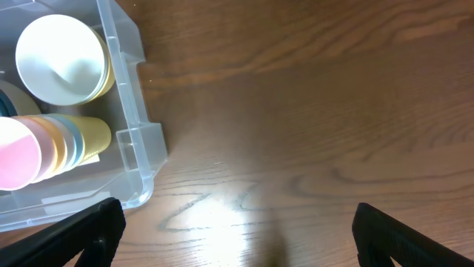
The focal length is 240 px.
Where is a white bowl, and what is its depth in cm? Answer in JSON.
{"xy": [64, 60], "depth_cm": 34.7}
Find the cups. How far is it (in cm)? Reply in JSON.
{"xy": [44, 148], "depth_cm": 24.7}
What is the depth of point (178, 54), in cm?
38.6
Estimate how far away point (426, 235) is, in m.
0.409
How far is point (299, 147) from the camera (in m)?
0.399
